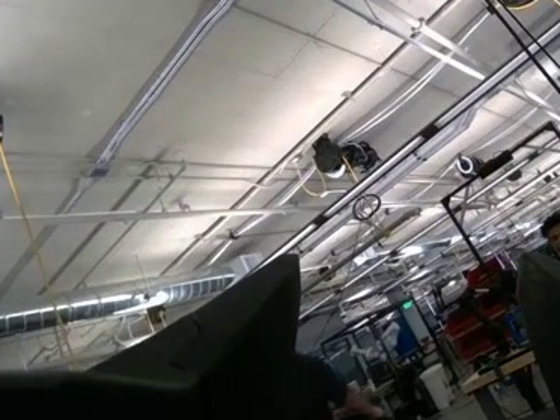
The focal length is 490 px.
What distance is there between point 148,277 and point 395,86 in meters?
2.852

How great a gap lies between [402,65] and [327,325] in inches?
107.55

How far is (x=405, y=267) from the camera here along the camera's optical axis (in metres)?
4.868

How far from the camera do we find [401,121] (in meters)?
4.181

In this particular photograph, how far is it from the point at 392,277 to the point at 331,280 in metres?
0.621

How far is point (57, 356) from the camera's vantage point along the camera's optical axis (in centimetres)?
452.6

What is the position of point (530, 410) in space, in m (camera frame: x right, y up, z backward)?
(1.399, -1.127, -2.559)

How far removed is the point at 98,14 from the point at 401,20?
174.6 centimetres

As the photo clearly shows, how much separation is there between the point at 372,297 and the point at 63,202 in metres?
2.940

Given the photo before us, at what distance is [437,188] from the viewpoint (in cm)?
475.4

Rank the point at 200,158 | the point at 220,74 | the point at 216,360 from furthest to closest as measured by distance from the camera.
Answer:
the point at 200,158 > the point at 220,74 > the point at 216,360

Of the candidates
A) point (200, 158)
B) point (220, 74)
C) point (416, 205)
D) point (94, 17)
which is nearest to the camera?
point (94, 17)

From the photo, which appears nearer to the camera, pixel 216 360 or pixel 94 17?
pixel 216 360

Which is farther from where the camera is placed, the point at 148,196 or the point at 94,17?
the point at 148,196

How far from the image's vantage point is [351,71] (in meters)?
3.338

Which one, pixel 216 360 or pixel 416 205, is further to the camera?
pixel 416 205

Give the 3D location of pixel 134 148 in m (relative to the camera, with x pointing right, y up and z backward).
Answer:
(-0.873, 0.384, -3.154)

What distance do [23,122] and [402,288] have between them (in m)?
3.568

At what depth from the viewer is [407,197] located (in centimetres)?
470.0

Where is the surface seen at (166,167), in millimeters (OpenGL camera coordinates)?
(-752, 292, -3466)

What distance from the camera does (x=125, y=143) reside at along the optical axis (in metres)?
3.077

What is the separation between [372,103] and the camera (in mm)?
3816

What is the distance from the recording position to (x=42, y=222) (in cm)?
339.3
